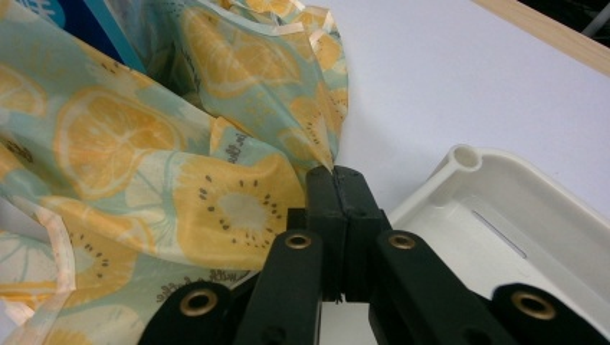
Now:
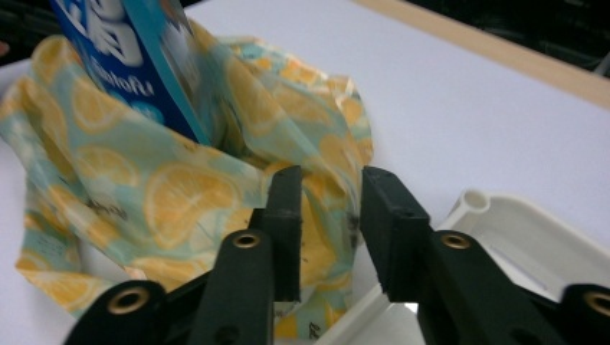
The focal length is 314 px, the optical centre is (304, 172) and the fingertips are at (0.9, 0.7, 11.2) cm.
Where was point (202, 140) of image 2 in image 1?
[128, 58]
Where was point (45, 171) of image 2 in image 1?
out of view
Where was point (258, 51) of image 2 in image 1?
out of view
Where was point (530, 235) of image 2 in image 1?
[518, 199]
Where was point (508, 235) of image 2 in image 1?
[494, 198]
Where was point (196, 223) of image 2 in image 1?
[134, 171]
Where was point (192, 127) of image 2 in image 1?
[110, 36]
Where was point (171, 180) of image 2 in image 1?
[94, 112]
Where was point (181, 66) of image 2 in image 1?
out of view
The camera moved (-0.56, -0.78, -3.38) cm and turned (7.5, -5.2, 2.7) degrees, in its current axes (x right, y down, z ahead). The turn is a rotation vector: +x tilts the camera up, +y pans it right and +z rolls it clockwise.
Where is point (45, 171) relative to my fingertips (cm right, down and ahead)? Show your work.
Match in image 1: out of view, so can't triangulate
Depth by eye ~ 17.8 cm
Right of the camera ~ -14.9 cm
Down from the camera ~ 0.0 cm
Offset = (right, down, depth) - fingertips = (-14.9, 0.0, 17.8) - (0.9, 0.7, 11.2) = (-15.8, -0.7, 6.6) cm
Would the fingertips close on that exact spot? no
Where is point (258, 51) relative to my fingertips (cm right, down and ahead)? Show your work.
Match in image 1: out of view, so can't triangulate
Depth by eye ~ 32.3 cm
Right of the camera = (x - centre x) * depth / focal length = (258 - 304) * 32.3 / 314 = -4.7 cm
Down from the camera = (y - centre y) * depth / focal length = (51 - 172) * 32.3 / 314 = -12.4 cm
Offset = (right, down, depth) - fingertips = (-4.7, -12.4, 32.3) - (0.9, 0.7, 11.2) = (-5.6, -13.1, 21.1) cm
Would the fingertips close on that exact spot? no
